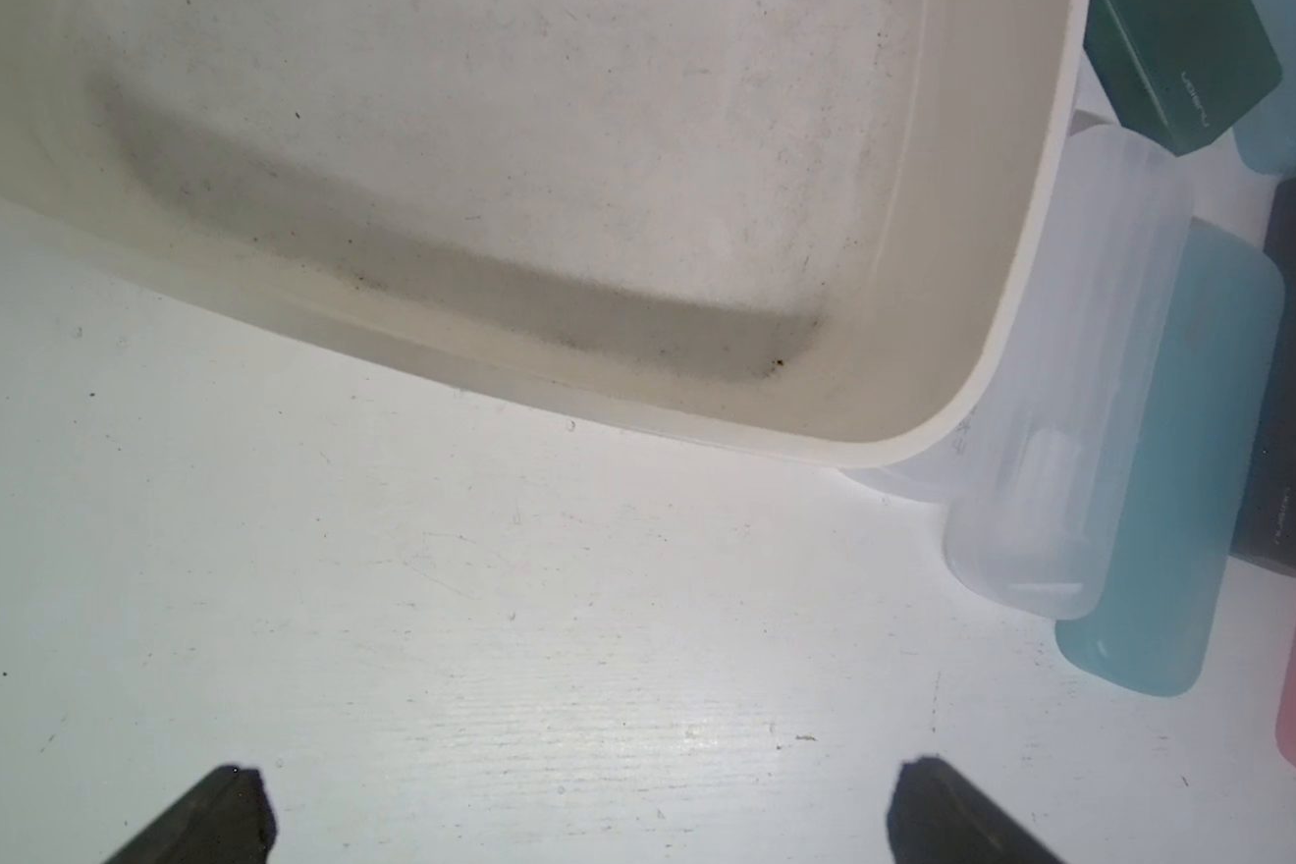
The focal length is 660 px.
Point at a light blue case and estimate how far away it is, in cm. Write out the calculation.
Location: (1140, 641)
Endpoints: (1115, 684), (1262, 254)
Size in the image = sqrt((1262 - 1115)^2 + (684 - 254)^2) = 454 px
True size ≈ 22.5 cm
Depth = focal length * true size / size in the image = 660 * 22.5 / 454 = 32.7 cm
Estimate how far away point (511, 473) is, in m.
0.27
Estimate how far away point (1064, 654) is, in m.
0.33
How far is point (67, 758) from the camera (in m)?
0.24
